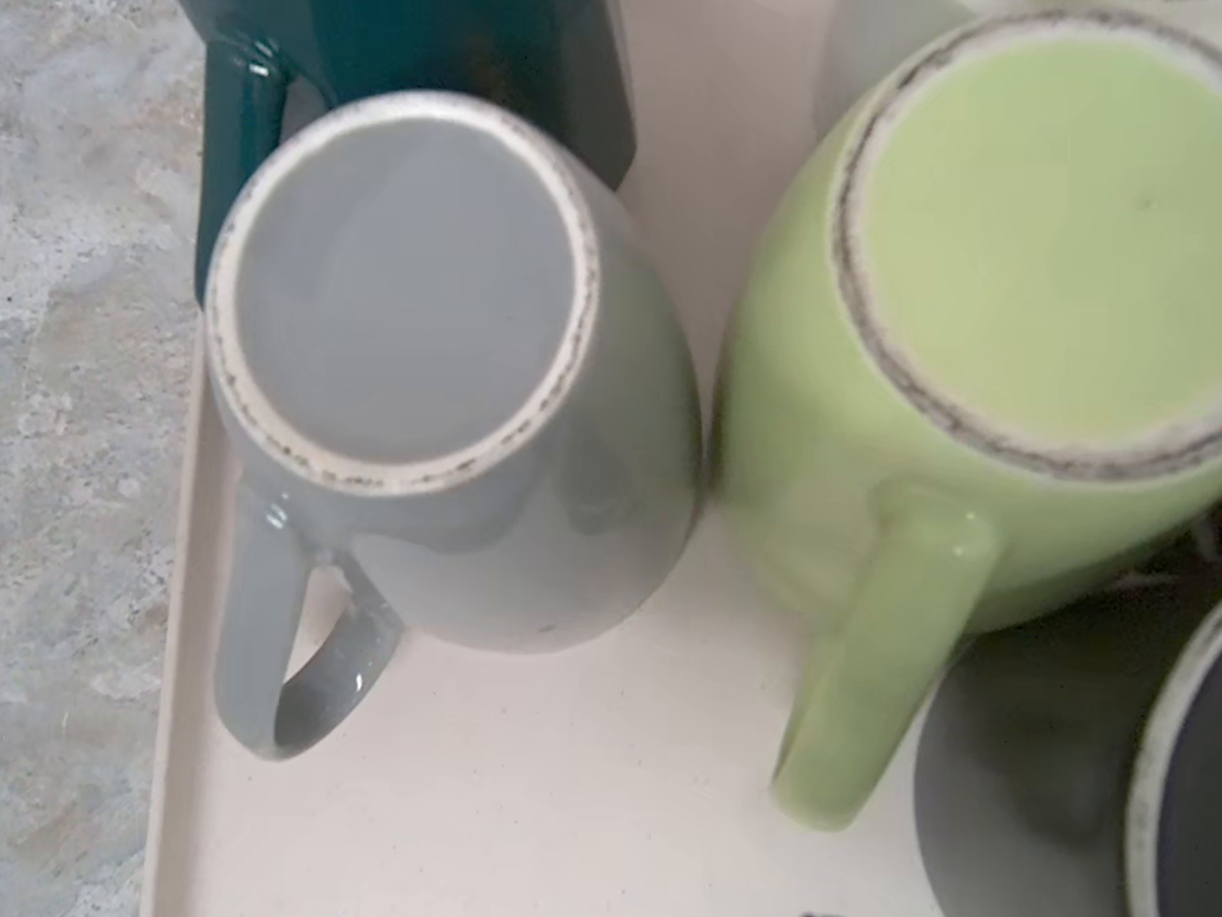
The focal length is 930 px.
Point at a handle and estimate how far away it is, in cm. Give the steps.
Location: (878, 659)
Edges: (818, 635), (929, 685)
Apparent size = √((929 - 818)² + (685 - 635)²) = 122 px
Physical size ≈ 1.7 cm
Depth = focal length × physical size / apparent size = 930 × 1.7 / 122 = 13.0 cm
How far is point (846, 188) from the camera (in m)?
0.121
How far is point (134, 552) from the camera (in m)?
0.239
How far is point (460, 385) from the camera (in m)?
0.128
